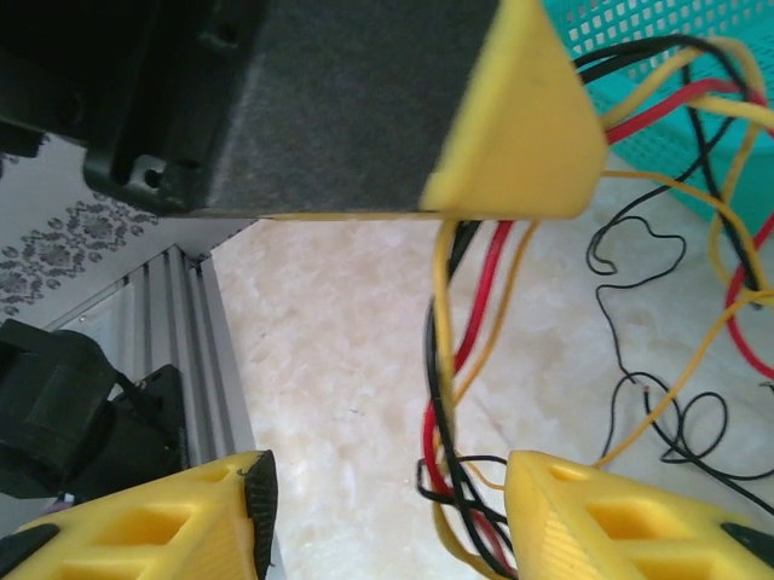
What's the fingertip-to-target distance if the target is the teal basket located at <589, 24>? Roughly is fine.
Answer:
approx 430 mm
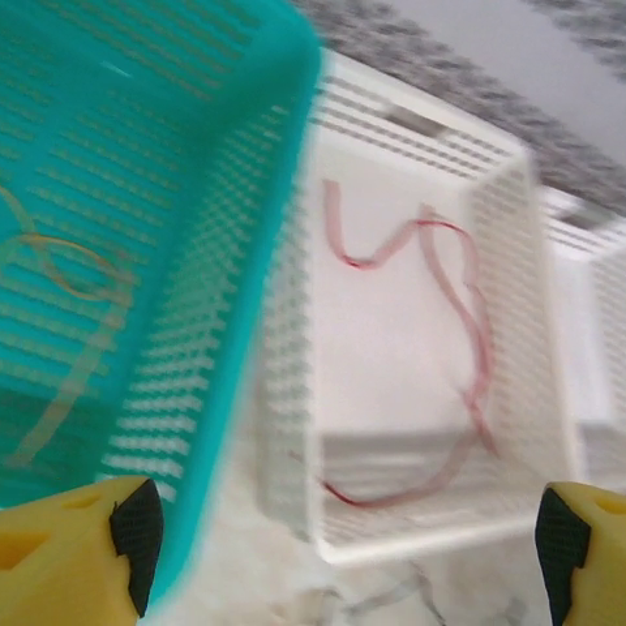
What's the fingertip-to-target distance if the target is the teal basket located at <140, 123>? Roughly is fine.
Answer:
approx 343 mm
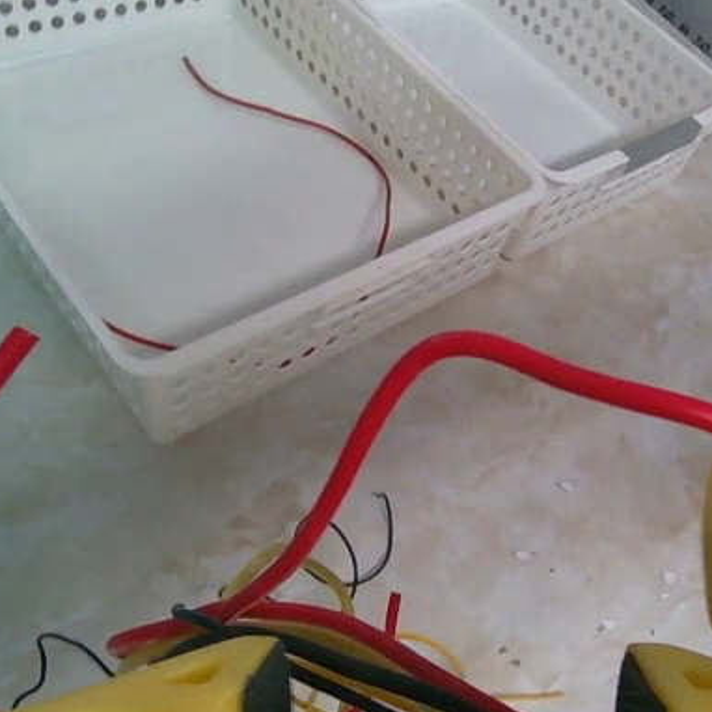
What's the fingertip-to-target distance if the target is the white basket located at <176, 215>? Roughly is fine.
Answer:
approx 418 mm
